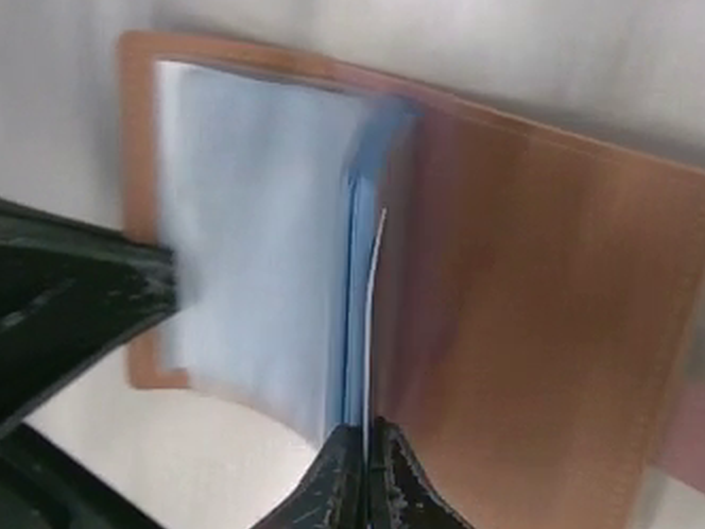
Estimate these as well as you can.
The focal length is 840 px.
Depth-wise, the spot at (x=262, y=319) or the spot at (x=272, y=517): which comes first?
The nearer one is the spot at (x=272, y=517).

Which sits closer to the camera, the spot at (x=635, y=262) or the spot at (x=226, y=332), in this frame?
the spot at (x=635, y=262)

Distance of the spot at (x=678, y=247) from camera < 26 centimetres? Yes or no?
Yes

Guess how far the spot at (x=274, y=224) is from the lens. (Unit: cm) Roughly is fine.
It's roughly 21 centimetres from the lens.

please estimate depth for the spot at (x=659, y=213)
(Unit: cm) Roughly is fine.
It's 16 centimetres away.

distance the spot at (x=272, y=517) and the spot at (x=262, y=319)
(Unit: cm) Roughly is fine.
Best guess: 13 centimetres.

